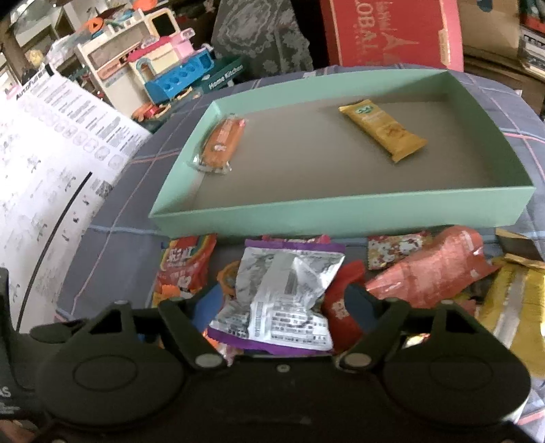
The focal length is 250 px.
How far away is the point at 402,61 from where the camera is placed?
45.7 cm

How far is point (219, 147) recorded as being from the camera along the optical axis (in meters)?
0.322

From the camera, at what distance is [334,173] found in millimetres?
276

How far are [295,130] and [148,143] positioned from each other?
36.4cm

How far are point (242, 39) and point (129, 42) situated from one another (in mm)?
471

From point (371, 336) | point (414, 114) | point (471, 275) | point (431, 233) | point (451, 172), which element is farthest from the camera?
point (414, 114)

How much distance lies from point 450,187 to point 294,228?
17.0cm

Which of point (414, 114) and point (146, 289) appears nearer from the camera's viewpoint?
point (146, 289)

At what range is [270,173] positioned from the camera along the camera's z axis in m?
0.305

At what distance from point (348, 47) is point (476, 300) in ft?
1.969

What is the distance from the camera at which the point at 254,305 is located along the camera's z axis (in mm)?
158

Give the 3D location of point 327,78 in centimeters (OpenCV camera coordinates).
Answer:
(6.6, -21.2, 32.3)

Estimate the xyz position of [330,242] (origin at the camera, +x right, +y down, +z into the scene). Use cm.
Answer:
(4.5, 1.7, 23.4)

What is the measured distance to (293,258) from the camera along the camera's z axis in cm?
18.9

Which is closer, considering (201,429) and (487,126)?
(201,429)

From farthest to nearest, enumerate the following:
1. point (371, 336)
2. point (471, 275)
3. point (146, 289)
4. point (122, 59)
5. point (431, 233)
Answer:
1. point (122, 59)
2. point (146, 289)
3. point (431, 233)
4. point (471, 275)
5. point (371, 336)

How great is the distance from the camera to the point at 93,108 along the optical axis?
51.1cm

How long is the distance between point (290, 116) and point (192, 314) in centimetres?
34.2

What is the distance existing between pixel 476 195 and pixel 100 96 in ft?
3.360

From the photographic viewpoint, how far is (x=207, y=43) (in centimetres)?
96.2

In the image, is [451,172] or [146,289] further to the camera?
[146,289]

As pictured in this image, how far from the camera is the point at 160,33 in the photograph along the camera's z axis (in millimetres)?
701

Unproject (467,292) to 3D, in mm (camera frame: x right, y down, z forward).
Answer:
(143, 53, 152)
